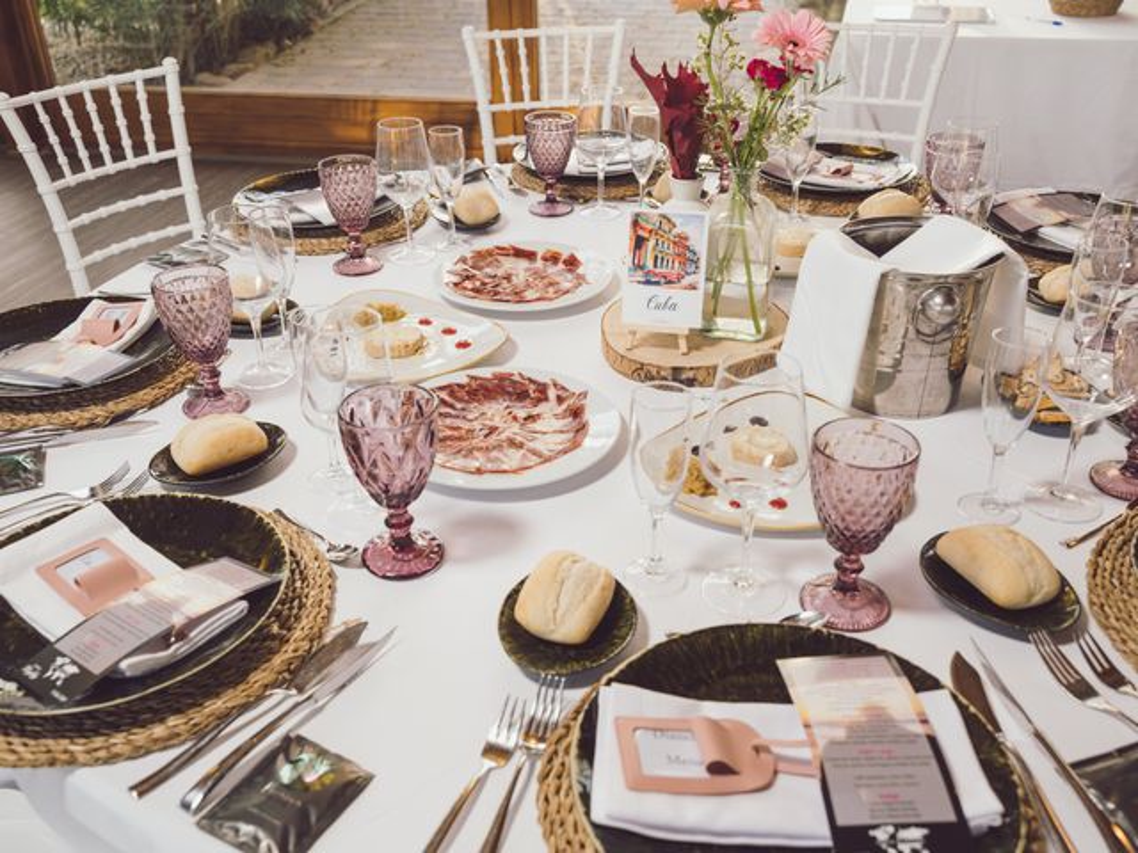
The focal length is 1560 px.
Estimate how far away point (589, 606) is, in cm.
107.2
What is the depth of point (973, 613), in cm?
110.0
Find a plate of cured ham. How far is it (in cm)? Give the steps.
Pixel: (518, 429)
Endpoints: (438, 432), (621, 422)
Span in pixels = √((621 - 438)² + (432 - 422)²) = 183 px
Physical span ≈ 15.6 cm
Distance from the camera = focal length × physical span / span in pixels = 1560 × 15.6 / 183 = 133.0 cm
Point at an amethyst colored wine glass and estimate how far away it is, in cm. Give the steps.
Pixel: (857, 512)
Endpoints: (841, 629), (870, 418)
Span in pixels = √((870 - 841)² + (629 - 418)²) = 213 px
Physical span ≈ 15.1 cm
Distance from the camera = focal length × physical span / span in pixels = 1560 × 15.1 / 213 = 110.6 cm
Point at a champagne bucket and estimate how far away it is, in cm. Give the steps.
Pixel: (916, 329)
Endpoints: (914, 416), (916, 217)
Span in pixels = √((916 - 914)² + (416 - 217)²) = 199 px
Physical span ≈ 17.0 cm
Distance from the camera = focal length × physical span / span in pixels = 1560 × 17.0 / 199 = 133.3 cm
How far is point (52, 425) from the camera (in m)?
1.35
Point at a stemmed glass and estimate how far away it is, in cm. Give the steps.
Pixel: (753, 466)
Endpoints: (744, 617), (760, 358)
Span in pixels = √((760 - 744)² + (617 - 358)²) = 259 px
Physical span ≈ 19.2 cm
Distance from the camera = focal length × physical span / span in pixels = 1560 × 19.2 / 259 = 115.6 cm
